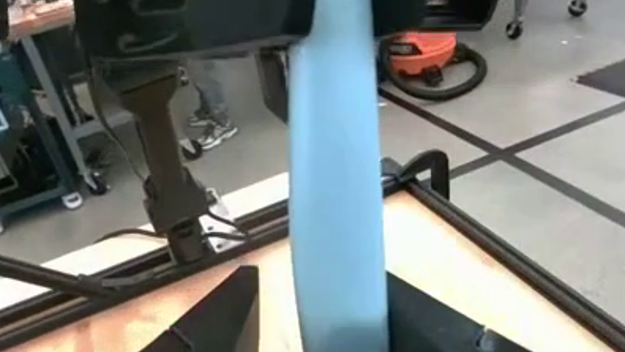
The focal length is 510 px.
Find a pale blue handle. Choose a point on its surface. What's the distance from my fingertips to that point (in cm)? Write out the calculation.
Where the fingertips would meet: pixel (306, 285), depth ≈ 10.9 cm
Pale blue handle: pixel (336, 199), depth ≈ 8.2 cm
Ahead = object depth - fingertip depth = 8.2 - 10.9 = -2.7 cm
Right of the fingertips ≈ 0.2 cm
Down from the fingertips ≈ -1.8 cm
Straight-line distance = sqrt(ahead^2 + right^2 + down^2) = sqrt((-2.7)^2 + 0.2^2 + (-1.8)^2) = 3.3 cm
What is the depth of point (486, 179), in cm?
230.6
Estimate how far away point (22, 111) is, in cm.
260.0
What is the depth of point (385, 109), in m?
3.118
